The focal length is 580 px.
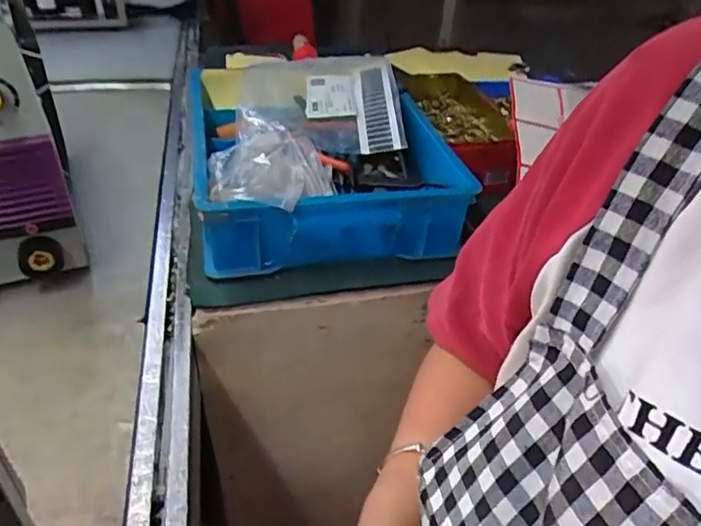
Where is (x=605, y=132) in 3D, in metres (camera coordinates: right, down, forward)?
(0.118, -0.061, 0.269)

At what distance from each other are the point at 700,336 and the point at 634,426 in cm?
4.0

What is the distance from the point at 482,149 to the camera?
2.212 feet

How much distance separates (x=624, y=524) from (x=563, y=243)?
0.121 meters

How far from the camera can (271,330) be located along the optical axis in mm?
561

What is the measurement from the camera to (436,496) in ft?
0.952

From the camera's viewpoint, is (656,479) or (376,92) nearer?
(656,479)

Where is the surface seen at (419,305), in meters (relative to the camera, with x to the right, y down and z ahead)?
(0.069, 0.042, 0.580)

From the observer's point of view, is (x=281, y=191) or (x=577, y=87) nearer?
(x=281, y=191)

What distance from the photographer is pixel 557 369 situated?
263 millimetres

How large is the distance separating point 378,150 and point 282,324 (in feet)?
0.788

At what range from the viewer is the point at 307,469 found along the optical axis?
74.3cm

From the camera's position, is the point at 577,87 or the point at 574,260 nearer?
the point at 574,260

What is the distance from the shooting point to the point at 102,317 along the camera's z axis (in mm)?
545

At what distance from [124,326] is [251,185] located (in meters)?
0.175

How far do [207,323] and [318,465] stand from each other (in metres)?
0.308

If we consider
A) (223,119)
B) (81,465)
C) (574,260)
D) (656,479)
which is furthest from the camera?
(223,119)

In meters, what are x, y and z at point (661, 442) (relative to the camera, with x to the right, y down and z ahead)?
(0.111, 0.064, 0.207)

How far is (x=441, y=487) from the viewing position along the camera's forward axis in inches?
11.39

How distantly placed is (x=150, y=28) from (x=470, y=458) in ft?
4.283

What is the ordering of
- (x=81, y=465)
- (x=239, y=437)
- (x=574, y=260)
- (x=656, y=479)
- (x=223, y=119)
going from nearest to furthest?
1. (x=656, y=479)
2. (x=574, y=260)
3. (x=81, y=465)
4. (x=239, y=437)
5. (x=223, y=119)

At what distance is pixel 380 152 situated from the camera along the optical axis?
67.3 cm

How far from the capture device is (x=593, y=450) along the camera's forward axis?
0.736 ft
